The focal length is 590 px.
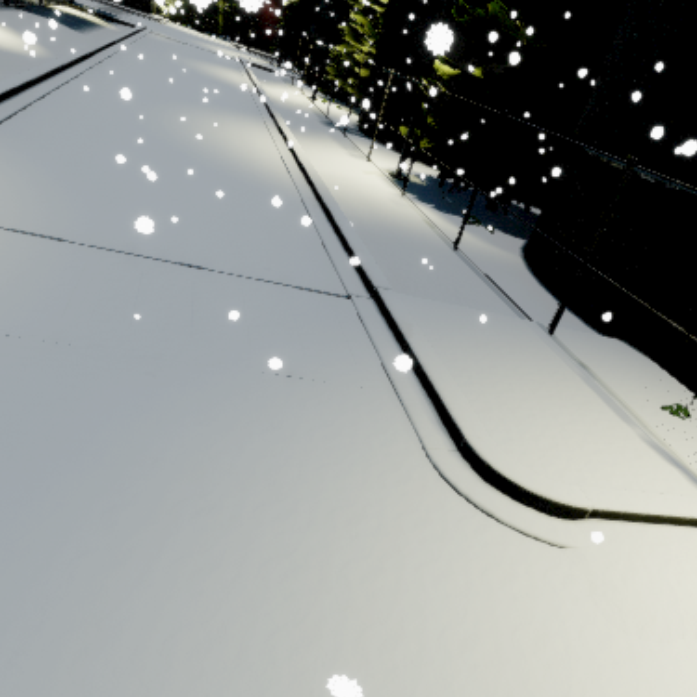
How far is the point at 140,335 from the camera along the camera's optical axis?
23.2 feet

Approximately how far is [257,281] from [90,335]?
11.0 ft

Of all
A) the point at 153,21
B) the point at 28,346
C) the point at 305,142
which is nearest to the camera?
the point at 28,346

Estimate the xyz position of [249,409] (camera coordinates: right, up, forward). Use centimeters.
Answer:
(-102, -68, 627)

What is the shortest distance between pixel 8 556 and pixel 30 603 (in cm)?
43

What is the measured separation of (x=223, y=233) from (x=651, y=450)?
8.09 m

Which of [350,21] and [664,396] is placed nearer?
[664,396]

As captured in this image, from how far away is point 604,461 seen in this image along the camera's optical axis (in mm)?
6817

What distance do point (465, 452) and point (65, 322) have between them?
4.67 metres

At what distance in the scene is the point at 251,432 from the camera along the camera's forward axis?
5895 mm

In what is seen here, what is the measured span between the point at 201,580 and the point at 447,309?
23.4ft

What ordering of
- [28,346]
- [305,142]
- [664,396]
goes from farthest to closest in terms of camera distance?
[305,142], [664,396], [28,346]

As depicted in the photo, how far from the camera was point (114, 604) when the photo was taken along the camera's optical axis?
3.72 metres

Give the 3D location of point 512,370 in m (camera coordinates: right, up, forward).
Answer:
(2.38, -0.36, 8.57)

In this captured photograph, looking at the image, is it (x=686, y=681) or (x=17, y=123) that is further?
(x=17, y=123)

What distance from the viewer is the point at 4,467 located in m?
4.61

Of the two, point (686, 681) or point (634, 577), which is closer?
point (686, 681)

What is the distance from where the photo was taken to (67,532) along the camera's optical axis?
13.7 ft

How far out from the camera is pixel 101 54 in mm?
28957

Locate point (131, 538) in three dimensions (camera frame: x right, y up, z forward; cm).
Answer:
(-159, -141, 428)

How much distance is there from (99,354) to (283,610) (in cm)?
372

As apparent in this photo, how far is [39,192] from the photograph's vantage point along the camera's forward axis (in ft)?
34.7

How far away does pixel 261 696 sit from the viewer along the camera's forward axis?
339 cm
